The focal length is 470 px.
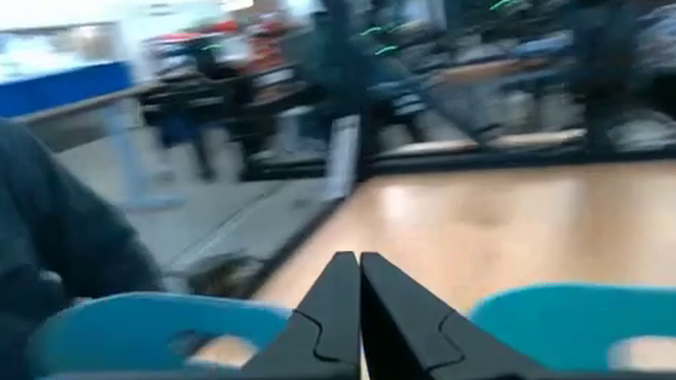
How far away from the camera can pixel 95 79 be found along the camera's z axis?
246.4cm

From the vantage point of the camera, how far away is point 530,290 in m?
0.209

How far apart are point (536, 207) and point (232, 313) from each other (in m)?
0.443

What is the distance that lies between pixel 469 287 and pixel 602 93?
1.299 ft

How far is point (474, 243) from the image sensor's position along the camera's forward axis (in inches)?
20.33

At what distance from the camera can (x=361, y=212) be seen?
0.663 meters

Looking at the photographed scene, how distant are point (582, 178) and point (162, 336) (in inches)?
22.27

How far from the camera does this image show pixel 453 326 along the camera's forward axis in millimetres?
71

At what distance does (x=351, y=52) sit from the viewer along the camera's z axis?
0.766m

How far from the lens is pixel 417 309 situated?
7.6 centimetres

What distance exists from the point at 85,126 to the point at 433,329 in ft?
9.000

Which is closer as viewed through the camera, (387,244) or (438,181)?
(387,244)

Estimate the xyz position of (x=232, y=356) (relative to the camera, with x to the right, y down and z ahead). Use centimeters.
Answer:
(-9.2, 14.6, 40.0)

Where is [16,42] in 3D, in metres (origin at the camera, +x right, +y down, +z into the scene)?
(-1.844, -0.847, 2.547)

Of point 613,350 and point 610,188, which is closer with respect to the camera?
point 613,350

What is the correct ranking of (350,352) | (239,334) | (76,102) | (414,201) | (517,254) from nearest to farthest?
(350,352) < (239,334) < (517,254) < (414,201) < (76,102)

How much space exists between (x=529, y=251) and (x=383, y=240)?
0.536ft

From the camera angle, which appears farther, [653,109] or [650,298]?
[653,109]

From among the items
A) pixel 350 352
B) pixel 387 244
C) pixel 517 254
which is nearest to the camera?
pixel 350 352

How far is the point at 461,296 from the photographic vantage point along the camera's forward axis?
42.5 centimetres

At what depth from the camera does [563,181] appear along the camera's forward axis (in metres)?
0.633

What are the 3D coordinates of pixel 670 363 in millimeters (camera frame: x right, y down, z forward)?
(214, 112, 311)

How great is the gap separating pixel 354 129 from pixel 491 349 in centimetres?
74.0
